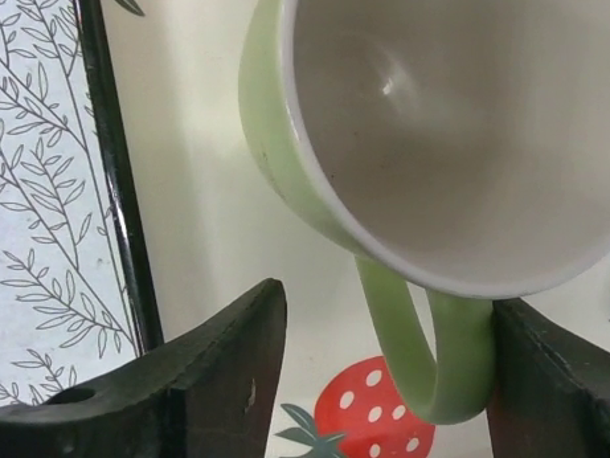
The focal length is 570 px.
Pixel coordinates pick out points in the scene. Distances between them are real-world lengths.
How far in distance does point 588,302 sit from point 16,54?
21.9 centimetres

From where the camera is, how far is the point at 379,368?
0.206 metres

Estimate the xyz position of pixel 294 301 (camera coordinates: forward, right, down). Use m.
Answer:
(0.197, -0.003, 0.024)

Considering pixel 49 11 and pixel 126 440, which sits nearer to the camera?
pixel 126 440

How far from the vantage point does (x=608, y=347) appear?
0.748ft

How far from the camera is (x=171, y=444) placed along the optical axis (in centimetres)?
7.4

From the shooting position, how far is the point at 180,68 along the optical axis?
0.180 metres

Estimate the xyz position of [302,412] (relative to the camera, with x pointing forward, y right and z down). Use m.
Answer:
(0.201, 0.000, 0.064)

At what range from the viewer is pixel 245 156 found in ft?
0.616

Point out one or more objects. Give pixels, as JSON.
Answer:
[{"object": "green cup", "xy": [477, 95]}]

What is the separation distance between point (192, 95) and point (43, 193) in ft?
0.172

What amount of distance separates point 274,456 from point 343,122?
116 mm

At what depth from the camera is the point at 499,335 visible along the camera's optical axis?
0.367 feet

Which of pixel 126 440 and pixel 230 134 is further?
pixel 230 134

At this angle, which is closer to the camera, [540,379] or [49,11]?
[540,379]

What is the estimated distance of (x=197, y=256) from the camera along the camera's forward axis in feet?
0.618

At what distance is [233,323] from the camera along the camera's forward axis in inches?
4.37
